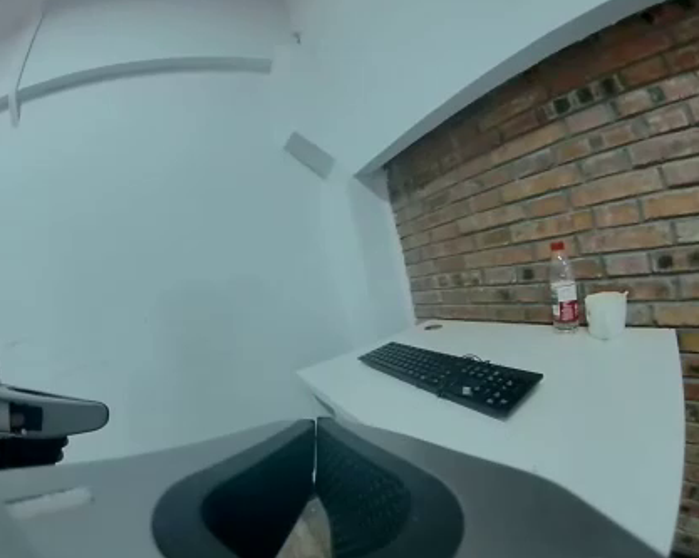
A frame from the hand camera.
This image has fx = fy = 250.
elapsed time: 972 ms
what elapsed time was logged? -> The logged elapsed time was 972 ms.
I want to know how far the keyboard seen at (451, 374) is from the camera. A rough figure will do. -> ~46 cm
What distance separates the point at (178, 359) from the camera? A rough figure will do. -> ~76 cm
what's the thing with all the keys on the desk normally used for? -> It's used for typing and entering commands into a computer.
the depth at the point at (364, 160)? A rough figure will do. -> ~96 cm
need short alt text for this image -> Gripper view of a desk by a brick wall
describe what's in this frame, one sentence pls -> A wrist or gripper camera looks over dark gripper jaws at a white desk with a black keyboard, a red-capped bottle and a white cup-like object against a brick wall.
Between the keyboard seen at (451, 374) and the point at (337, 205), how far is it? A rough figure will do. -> ~82 cm
